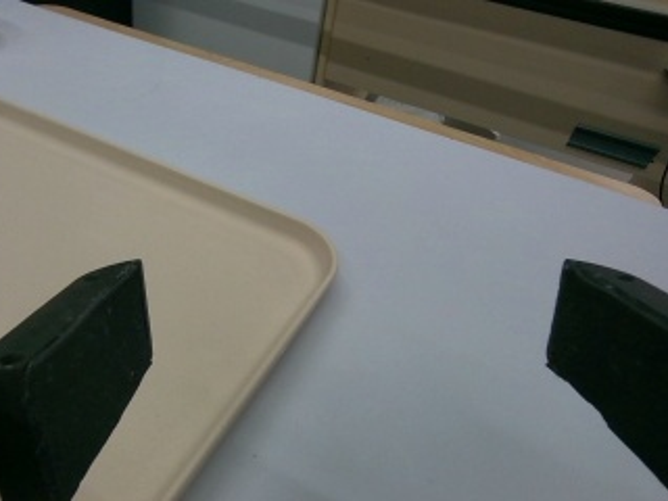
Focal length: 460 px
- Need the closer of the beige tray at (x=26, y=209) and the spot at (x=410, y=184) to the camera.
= beige tray at (x=26, y=209)
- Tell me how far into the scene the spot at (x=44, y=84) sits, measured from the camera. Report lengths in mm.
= 342
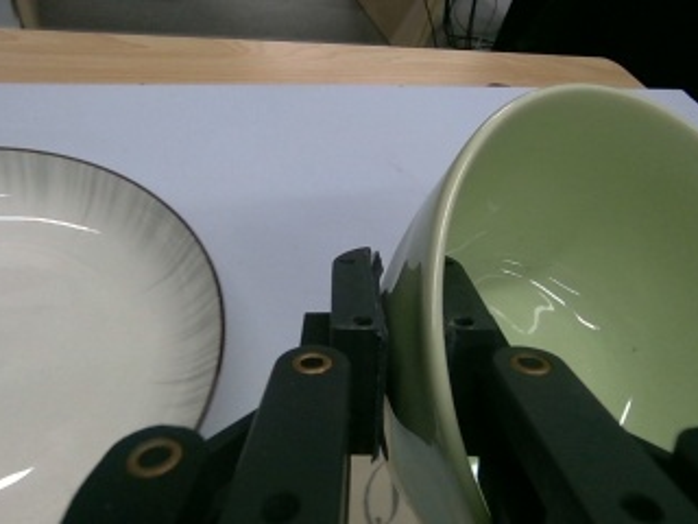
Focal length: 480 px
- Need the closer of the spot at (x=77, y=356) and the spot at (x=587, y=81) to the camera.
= spot at (x=77, y=356)
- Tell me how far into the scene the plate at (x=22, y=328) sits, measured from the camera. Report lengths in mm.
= 187
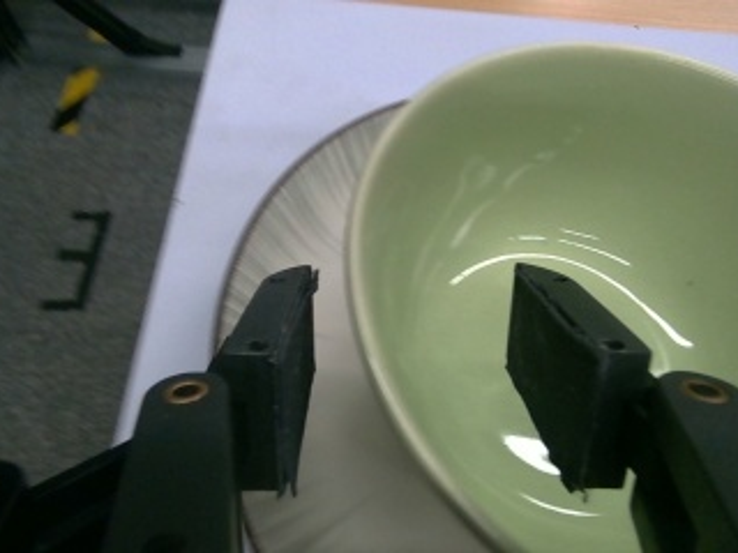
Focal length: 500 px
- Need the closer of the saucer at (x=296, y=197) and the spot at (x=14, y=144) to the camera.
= saucer at (x=296, y=197)
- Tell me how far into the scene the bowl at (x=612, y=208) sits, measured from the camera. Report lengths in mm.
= 143
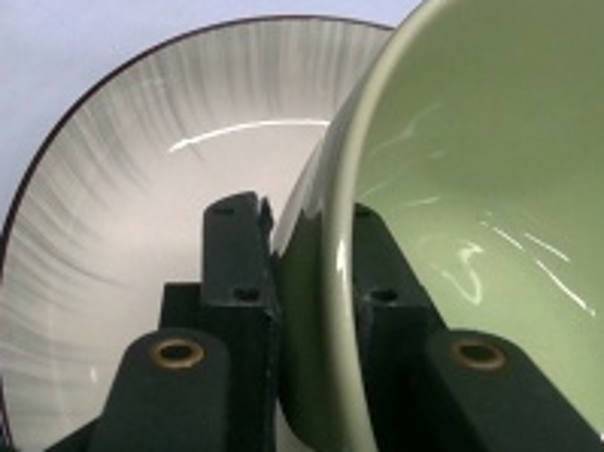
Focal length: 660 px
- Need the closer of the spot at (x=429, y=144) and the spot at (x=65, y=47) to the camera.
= spot at (x=429, y=144)
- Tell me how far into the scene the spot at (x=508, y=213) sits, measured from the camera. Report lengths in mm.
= 154
